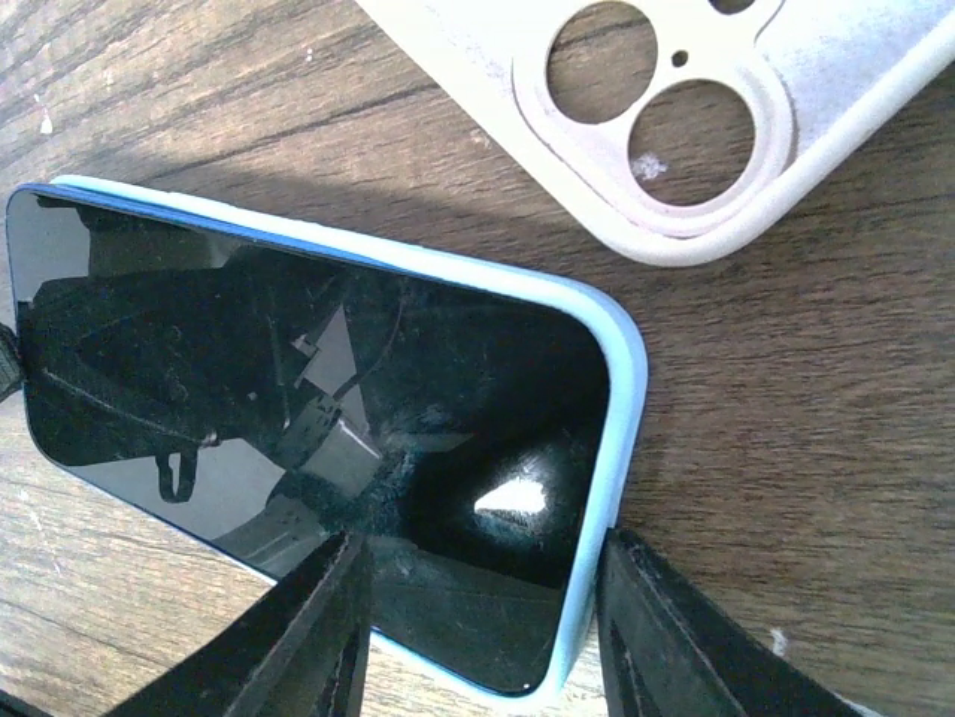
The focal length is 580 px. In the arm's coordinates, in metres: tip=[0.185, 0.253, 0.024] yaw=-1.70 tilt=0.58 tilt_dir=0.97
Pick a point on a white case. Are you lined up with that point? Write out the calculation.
White case: at (672, 105)
Going straight down, the gripper lands at: (484, 568)
Gap right in the image ~ 0.023 m
Gap up in the image ~ 0.072 m
Image right, in the arm's axes = (cos(yaw), sin(yaw)) = (cos(-1.70), sin(-1.70)) = (-0.129, -0.992)
Image up, in the arm's axes = (-sin(yaw), cos(yaw)) = (0.992, -0.129)
Move = gap right * image right + gap up * image up = 0.023 * (-0.129, -0.992) + 0.072 * (0.992, -0.129) = (0.068, -0.032) m
Target = tip + move = (0.185, 0.253) + (0.068, -0.032) = (0.253, 0.221) m
Distance to move = sqrt(0.068**2 + (-0.032)**2) = 0.075 m
Lined up (within 0.02 m)? 0.075 >= 0.02, so no
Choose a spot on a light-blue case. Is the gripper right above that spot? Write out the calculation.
Light-blue case: at (627, 392)
Going straight down, the gripper lands at: (484, 568)
Gap right in the image ~ 0.022 m
Gap up in the image ~ 0.033 m
Image right, in the arm's axes = (cos(yaw), sin(yaw)) = (cos(-1.70), sin(-1.70)) = (-0.129, -0.992)
Image up, in the arm's axes = (-sin(yaw), cos(yaw)) = (0.992, -0.129)
Move = gap right * image right + gap up * image up = 0.022 * (-0.129, -0.992) + 0.033 * (0.992, -0.129) = (0.030, -0.026) m
Target = tip + move = (0.185, 0.253) + (0.030, -0.026) = (0.215, 0.227) m
Distance to move = sqrt(0.030**2 + (-0.026)**2) = 0.040 m
Lined up (within 0.02 m)? 0.040 >= 0.02, so no
